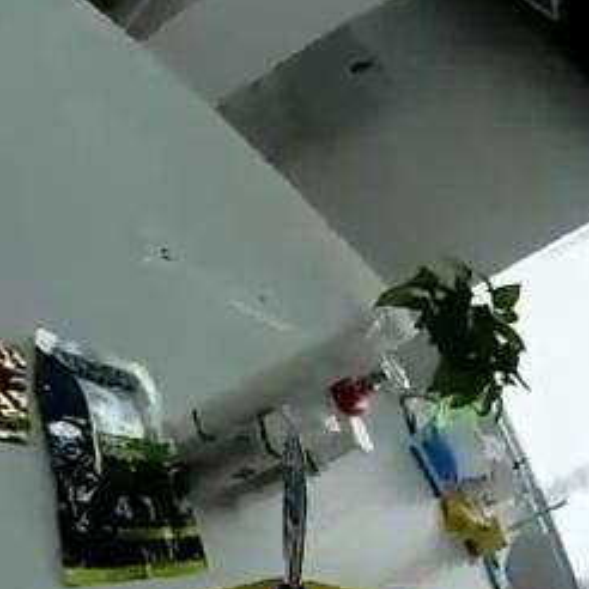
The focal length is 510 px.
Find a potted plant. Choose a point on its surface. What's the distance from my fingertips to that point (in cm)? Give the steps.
Where the fingertips would meet: at (276, 544), depth ≈ 12.4 cm
Potted plant: at (468, 317), depth ≈ 108.9 cm
Ahead = object depth - fingertip depth = 108.9 - 12.4 = 96.5 cm
Right of the fingertips ≈ 41.1 cm
Down from the fingertips ≈ -12.3 cm
Distance = √(ahead² + right² + down²) = √(96.5² + 41.1² + (-12.3)²) = 105.6 cm
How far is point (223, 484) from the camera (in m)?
0.333
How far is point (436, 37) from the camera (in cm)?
277.6
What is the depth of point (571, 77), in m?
2.398
